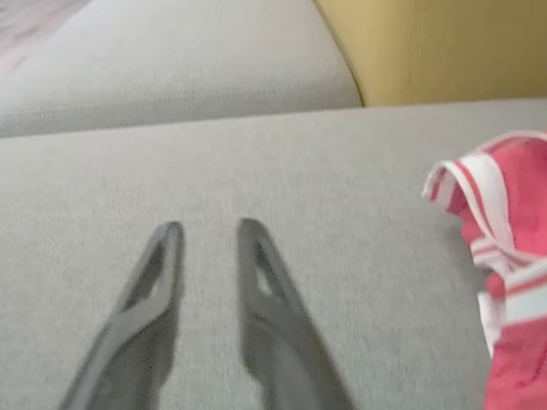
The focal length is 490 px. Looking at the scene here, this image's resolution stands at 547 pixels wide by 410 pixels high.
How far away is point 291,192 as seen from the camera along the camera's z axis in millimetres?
346

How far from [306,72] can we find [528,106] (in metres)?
0.283

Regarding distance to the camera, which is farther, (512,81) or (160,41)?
(160,41)

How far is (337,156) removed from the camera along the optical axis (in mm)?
388

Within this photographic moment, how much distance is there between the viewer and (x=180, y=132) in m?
0.454

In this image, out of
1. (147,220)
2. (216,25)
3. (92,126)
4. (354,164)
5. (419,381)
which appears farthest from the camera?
(216,25)

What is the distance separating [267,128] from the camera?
44.7 centimetres

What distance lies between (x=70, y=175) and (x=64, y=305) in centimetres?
15.3

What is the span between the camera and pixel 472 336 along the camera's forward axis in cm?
24.8

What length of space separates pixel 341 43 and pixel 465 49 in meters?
0.297

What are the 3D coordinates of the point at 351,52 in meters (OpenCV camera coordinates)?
(0.115, -0.229, 0.754)

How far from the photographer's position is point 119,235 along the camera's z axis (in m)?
0.313

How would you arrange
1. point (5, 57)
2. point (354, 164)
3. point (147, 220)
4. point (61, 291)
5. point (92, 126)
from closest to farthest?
point (61, 291) < point (147, 220) < point (354, 164) < point (92, 126) < point (5, 57)

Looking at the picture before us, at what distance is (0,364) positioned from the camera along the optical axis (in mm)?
236

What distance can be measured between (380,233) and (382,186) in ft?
0.172

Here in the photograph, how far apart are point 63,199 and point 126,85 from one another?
34.6 centimetres

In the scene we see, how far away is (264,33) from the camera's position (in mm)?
761

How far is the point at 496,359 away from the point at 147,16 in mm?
863

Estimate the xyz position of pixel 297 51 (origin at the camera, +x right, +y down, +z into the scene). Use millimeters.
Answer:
(33, -222, 716)

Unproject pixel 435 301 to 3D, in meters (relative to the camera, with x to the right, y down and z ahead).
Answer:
(0.081, 0.049, 0.264)

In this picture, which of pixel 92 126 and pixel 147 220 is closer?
pixel 147 220

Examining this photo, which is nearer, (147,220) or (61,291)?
(61,291)

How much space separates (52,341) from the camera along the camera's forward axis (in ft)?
0.808
